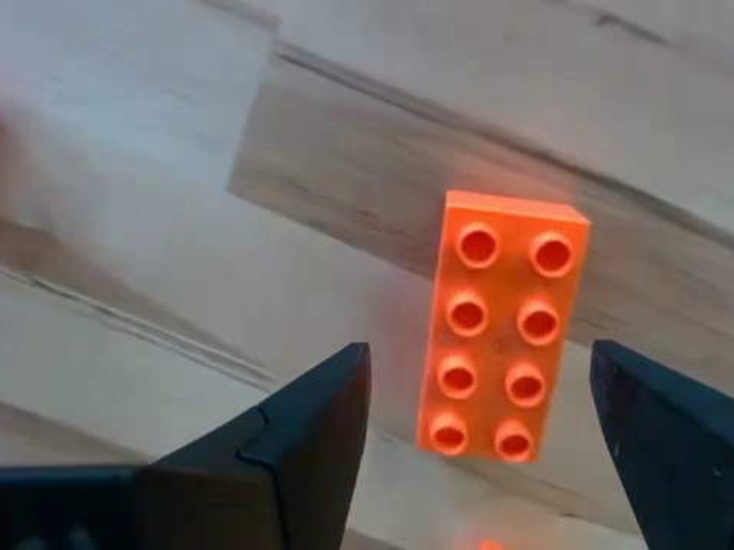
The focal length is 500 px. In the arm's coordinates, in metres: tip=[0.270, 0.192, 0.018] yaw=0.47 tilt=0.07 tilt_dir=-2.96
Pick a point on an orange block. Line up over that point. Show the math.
Orange block: at (513, 242)
Going straight down, the gripper lands at: (486, 353)
Offset right in the picture: about 0.005 m
Offset up in the picture: about 0.025 m
Picture right, in the arm's axes = (cos(yaw), sin(yaw)) = (cos(0.47), sin(0.47)) = (0.892, 0.453)
Picture up, in the arm's axes = (-sin(yaw), cos(yaw)) = (-0.453, 0.892)
Move = offset right * picture right + offset up * picture up = 0.005 * (0.892, 0.453) + 0.025 * (-0.453, 0.892) = (-0.007, 0.025) m
Goal = tip + move = (0.270, 0.192) + (-0.007, 0.025) = (0.263, 0.217) m
Distance to move = sqrt((-0.007)^2 + 0.025^2) = 0.026 m
Lined up before moving (within 0.02 m)? 0.026 >= 0.02, so no
